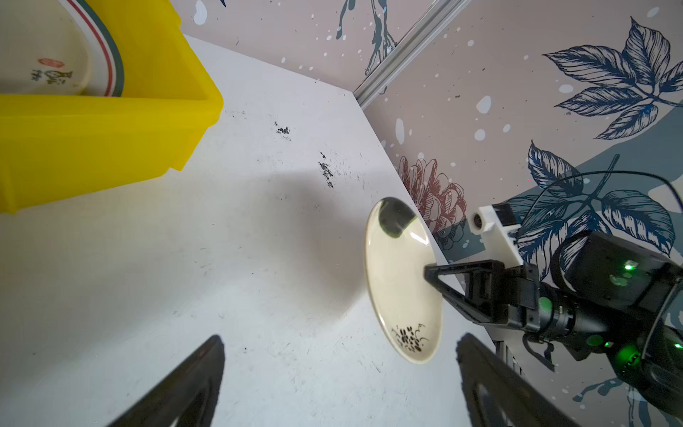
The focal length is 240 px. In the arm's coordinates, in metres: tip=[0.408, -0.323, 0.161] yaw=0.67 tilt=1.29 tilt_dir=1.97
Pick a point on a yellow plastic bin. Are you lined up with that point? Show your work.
Yellow plastic bin: pixel (77, 144)
Spot straight below the gripper: (205, 389)
Gap right in the picture: about -0.121 m
Gap up in the picture: about 0.086 m
Picture right, in the arm's axes = (cos(yaw), sin(yaw)) = (cos(0.67), sin(0.67)) = (0.784, 0.621)
Picture up, in the arm's axes = (-sin(yaw), cos(yaw)) = (-0.621, 0.784)
Move = gap right * picture right + gap up * picture up = -0.121 * (0.784, 0.621) + 0.086 * (-0.621, 0.784) = (-0.148, -0.008) m
Goal = tip + move = (0.408, -0.323) + (-0.148, -0.008) = (0.260, -0.331) m
Distance to move = sqrt((-0.148)^2 + (-0.008)^2) = 0.148 m
Lined up (within 0.02 m)? 0.148 >= 0.02, so no
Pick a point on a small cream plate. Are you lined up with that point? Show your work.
Small cream plate: pixel (406, 301)
Spot straight below the gripper: (205, 389)
Gap right in the picture: about 0.160 m
Gap up in the picture: about 0.077 m
Picture right, in the arm's axes = (cos(yaw), sin(yaw)) = (cos(0.67), sin(0.67)) = (0.784, 0.621)
Picture up, in the arm's axes = (-sin(yaw), cos(yaw)) = (-0.621, 0.784)
Move = gap right * picture right + gap up * picture up = 0.160 * (0.784, 0.621) + 0.077 * (-0.621, 0.784) = (0.078, 0.160) m
Goal = tip + move = (0.408, -0.323) + (0.078, 0.160) = (0.486, -0.163) m
Distance to move = sqrt(0.078^2 + 0.160^2) = 0.178 m
Lined up (within 0.02 m)? 0.178 >= 0.02, so no
